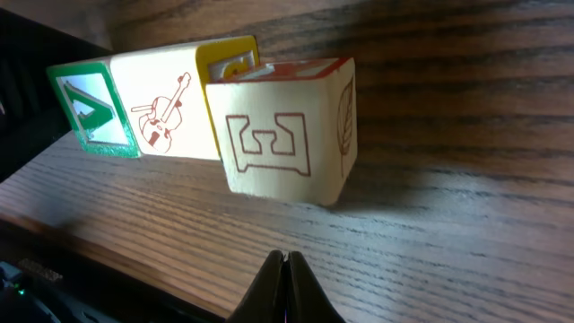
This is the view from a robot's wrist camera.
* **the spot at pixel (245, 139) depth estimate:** 7.0cm
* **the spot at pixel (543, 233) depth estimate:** 8.1cm
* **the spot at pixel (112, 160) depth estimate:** 15.3cm
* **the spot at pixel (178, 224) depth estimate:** 15.4cm
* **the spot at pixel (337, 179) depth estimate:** 7.1cm
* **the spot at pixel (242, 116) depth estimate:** 6.8cm
